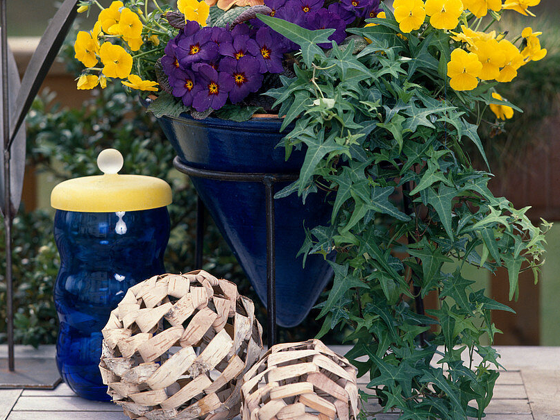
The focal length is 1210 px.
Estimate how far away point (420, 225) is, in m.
1.00
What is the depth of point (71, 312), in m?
1.10
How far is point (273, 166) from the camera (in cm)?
104.4
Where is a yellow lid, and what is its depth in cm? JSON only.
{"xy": [111, 189], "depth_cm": 106.8}
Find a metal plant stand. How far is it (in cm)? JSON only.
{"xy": [269, 225], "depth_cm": 103.4}
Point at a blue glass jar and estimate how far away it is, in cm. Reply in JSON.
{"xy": [103, 260], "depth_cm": 109.3}
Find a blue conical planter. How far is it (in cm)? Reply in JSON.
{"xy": [250, 205], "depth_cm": 108.3}
